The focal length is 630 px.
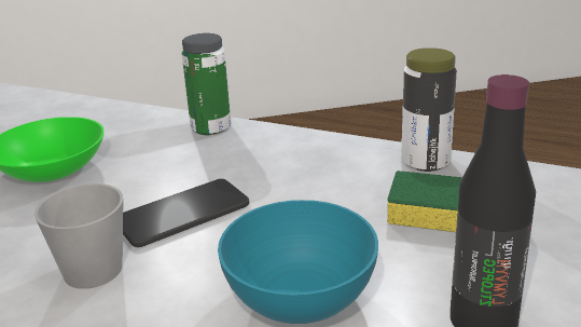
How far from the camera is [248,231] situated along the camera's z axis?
64.1 centimetres

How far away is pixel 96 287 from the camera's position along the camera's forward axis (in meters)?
0.648

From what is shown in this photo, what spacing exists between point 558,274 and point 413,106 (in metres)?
0.265

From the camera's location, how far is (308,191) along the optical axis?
79.7cm

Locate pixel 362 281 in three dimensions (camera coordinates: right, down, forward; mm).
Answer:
(63, 101, 551)

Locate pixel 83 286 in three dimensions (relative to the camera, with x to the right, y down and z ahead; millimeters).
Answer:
(-209, 124, 645)

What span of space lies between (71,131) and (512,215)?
0.662 m

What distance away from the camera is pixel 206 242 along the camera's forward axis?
0.709 meters

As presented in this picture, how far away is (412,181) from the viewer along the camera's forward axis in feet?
2.422

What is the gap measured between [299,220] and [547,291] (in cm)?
25.0

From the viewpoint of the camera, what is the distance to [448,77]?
30.15 inches

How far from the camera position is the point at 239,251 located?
2.064 ft

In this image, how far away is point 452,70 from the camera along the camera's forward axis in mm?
773

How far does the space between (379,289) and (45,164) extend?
0.448 metres

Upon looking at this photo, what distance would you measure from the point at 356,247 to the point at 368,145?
0.985 feet

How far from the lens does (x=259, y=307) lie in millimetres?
548

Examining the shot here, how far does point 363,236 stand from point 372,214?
5.06 inches

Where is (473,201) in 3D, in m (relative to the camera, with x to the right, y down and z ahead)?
(0.146, 0.030, 0.504)
